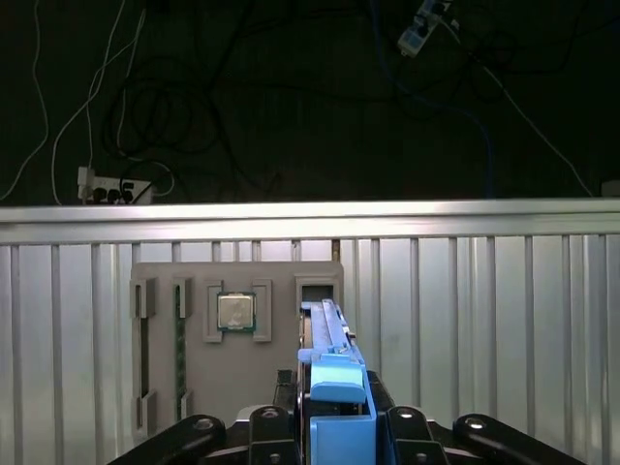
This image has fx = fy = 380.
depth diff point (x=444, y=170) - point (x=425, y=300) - 0.838 m
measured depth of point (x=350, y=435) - 0.114 m
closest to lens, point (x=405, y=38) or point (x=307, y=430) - point (x=307, y=430)
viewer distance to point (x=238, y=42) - 1.197 m
